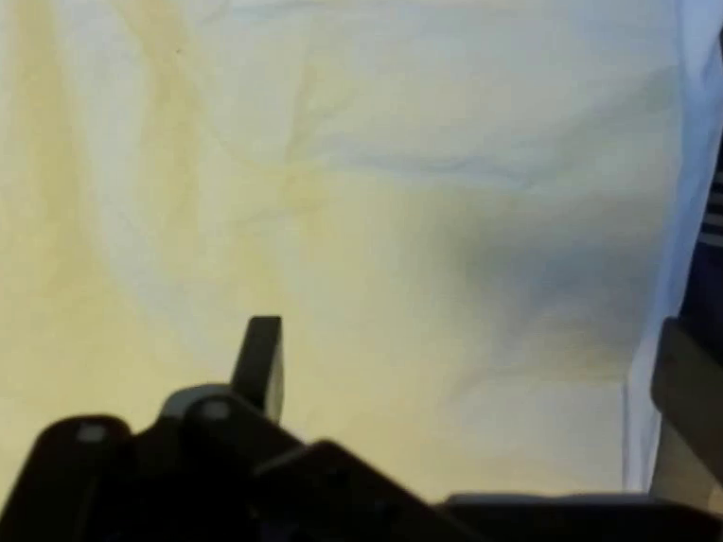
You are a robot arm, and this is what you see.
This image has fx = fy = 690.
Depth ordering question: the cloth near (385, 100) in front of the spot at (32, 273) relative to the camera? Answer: yes
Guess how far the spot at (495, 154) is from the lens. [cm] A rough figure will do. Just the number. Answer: 28
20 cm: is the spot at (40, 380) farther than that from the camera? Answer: yes
